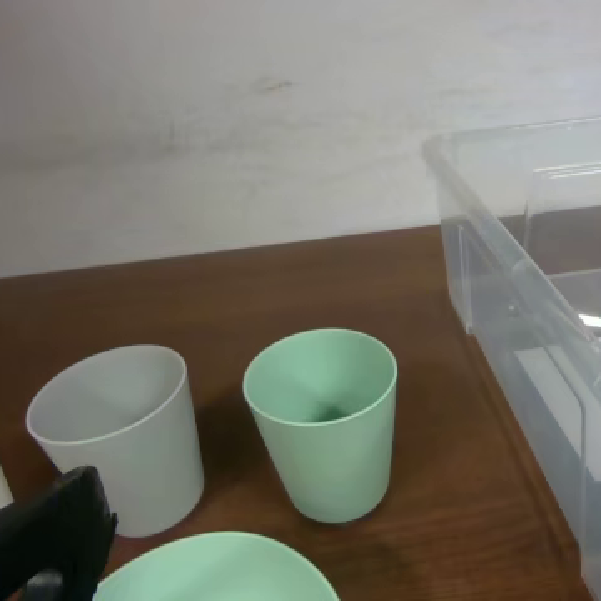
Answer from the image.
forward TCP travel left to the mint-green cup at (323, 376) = 0.193m.
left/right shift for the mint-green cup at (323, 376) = Left: 0.030m.
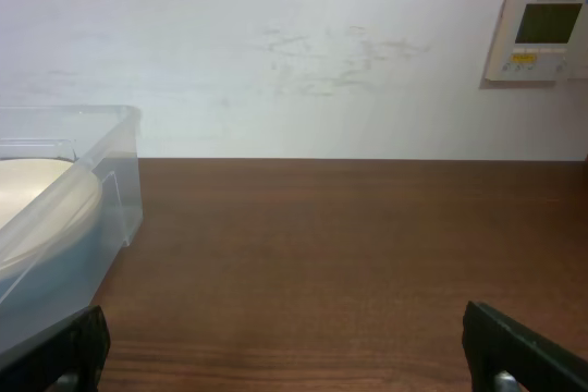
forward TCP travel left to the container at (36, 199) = 0.130m.
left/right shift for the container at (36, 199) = Left: 0.155m.
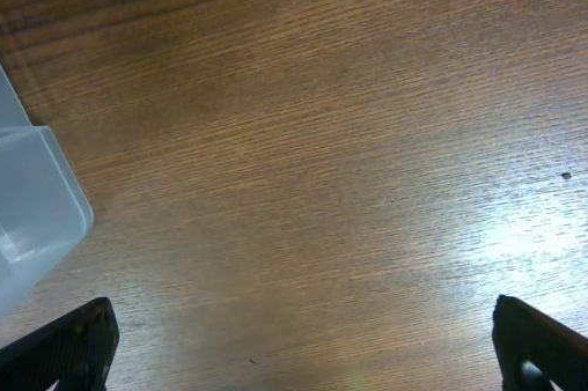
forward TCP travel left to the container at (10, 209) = 0.140m.
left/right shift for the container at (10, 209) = Left: 0.188m.
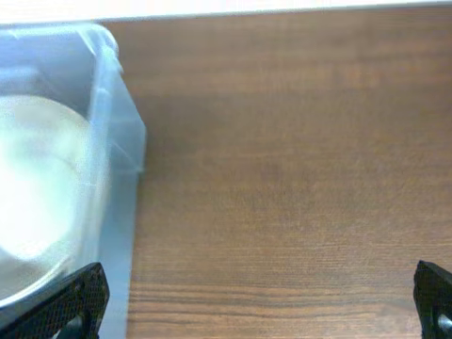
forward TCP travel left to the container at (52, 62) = 0.240m.
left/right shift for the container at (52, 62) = Left: 0.199m.
